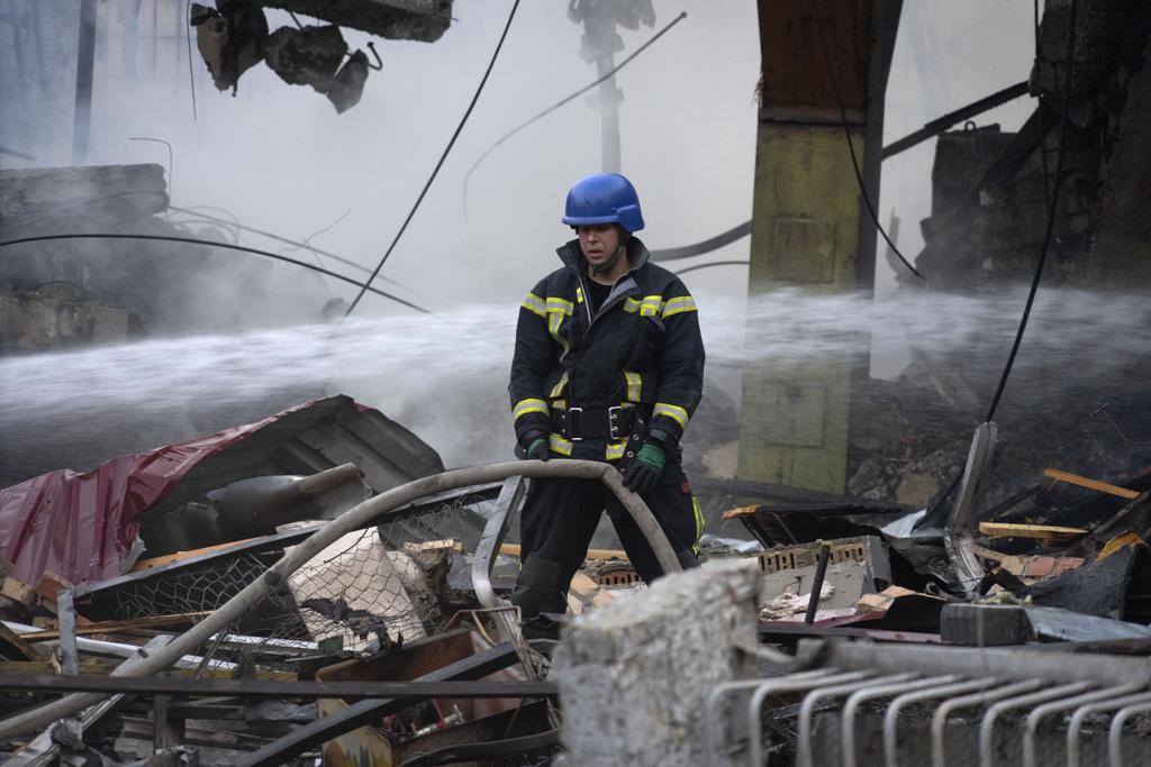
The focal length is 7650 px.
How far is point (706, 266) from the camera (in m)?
30.962
